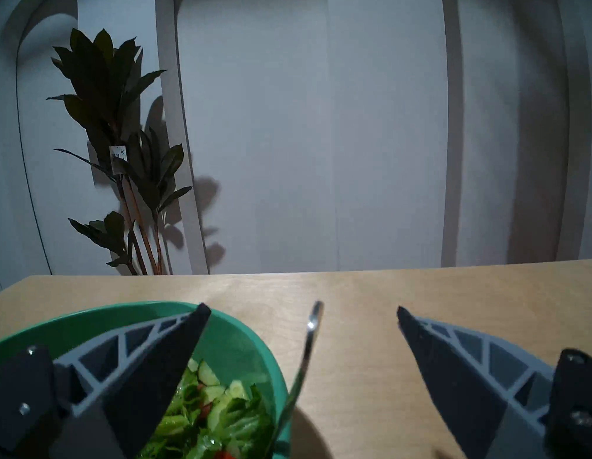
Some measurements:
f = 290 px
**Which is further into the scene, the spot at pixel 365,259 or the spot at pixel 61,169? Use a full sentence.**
Seen from the camera, of the spot at pixel 365,259 and the spot at pixel 61,169 the further one is the spot at pixel 61,169.

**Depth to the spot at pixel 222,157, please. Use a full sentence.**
The range from the camera to the spot at pixel 222,157 is 5.0 ft.

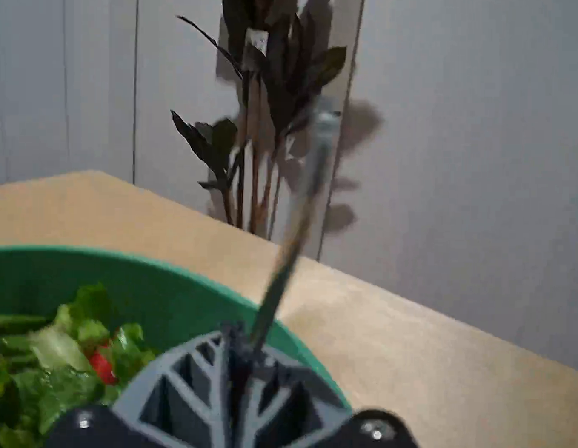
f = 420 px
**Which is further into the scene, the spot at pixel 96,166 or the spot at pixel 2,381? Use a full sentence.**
Seen from the camera, of the spot at pixel 96,166 and the spot at pixel 2,381 the further one is the spot at pixel 96,166.

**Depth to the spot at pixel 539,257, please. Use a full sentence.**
The range from the camera to the spot at pixel 539,257 is 4.3 ft.

